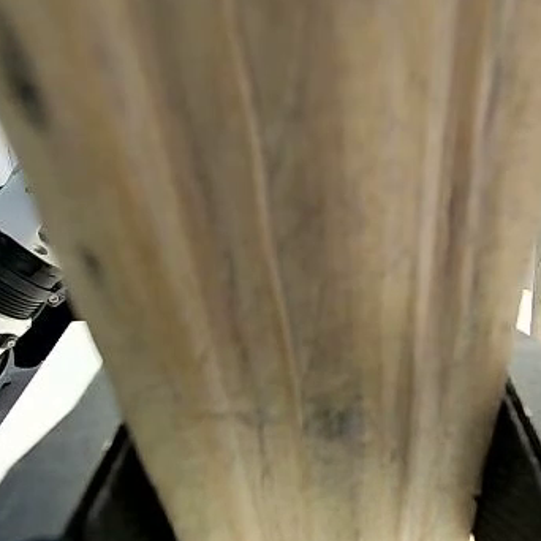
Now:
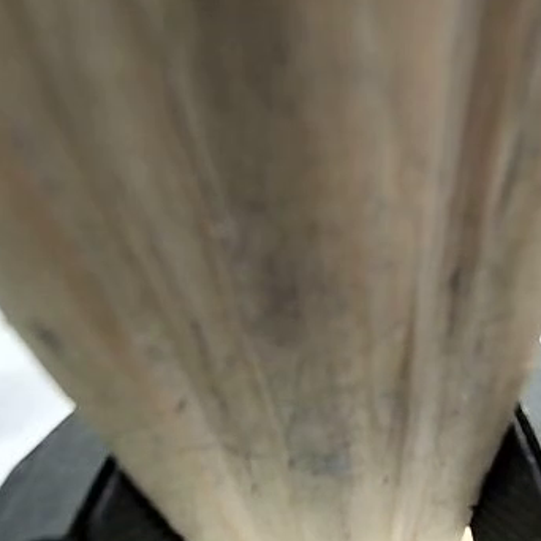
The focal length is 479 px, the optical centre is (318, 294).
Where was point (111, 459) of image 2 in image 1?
on the gripper
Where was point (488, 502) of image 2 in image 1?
on the gripper
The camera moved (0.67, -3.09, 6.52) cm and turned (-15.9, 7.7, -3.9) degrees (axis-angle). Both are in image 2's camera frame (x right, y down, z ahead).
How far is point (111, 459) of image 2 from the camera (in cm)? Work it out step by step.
Match in image 1: it moves with the camera, so can't triangulate
Estimated depth ≈ 6.2 cm
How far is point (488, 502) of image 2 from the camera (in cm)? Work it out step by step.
Match in image 1: it moves with the camera, so can't triangulate
Estimated depth ≈ 7.1 cm
